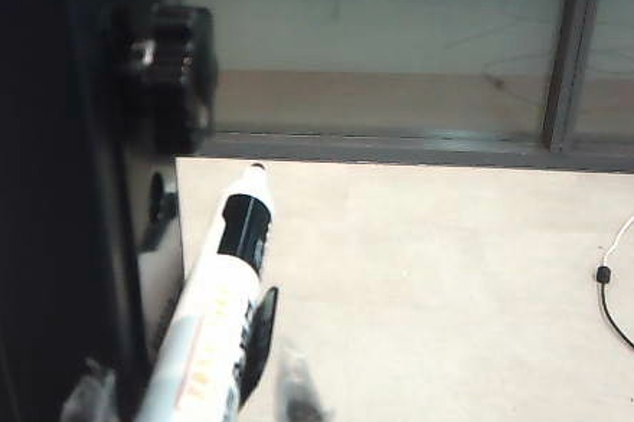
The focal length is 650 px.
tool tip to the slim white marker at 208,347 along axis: 0.4 in.
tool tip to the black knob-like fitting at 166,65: 1.8 in.
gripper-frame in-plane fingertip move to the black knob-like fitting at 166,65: Left: 0.2 in; up: 1.6 in.
